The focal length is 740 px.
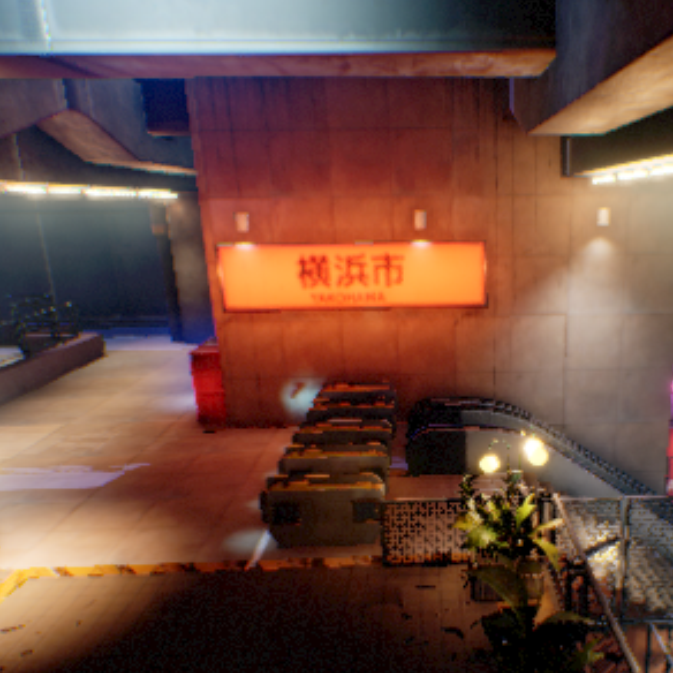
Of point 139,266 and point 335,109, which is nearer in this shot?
point 335,109

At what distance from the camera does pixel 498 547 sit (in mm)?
10217

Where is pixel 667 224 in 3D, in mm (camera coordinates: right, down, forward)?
(8536, -2856, 18608)

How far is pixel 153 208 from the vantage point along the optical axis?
3415cm

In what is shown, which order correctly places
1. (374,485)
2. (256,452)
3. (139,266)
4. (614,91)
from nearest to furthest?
(614,91)
(374,485)
(256,452)
(139,266)

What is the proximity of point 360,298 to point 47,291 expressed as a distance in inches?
1256

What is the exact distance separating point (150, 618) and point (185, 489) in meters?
5.41

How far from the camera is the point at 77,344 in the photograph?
30.0m

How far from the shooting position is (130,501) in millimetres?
15660

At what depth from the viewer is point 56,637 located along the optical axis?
1053 centimetres

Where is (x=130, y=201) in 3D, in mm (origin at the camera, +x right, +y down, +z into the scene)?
(-10949, -6957, 45716)

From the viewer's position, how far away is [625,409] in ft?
63.8

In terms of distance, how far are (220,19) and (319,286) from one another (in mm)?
8662

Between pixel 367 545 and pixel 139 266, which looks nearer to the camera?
pixel 367 545

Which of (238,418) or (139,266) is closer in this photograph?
(238,418)

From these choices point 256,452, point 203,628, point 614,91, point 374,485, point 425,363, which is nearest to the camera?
point 614,91

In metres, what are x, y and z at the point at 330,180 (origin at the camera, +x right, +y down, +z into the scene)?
(0.03, -3.67, 19.49)

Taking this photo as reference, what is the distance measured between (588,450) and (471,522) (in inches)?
398

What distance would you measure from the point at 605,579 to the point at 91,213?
137 ft

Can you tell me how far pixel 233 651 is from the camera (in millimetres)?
9691

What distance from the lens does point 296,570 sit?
1188 centimetres

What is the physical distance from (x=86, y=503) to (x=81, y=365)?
15287 millimetres

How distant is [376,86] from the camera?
1902 centimetres
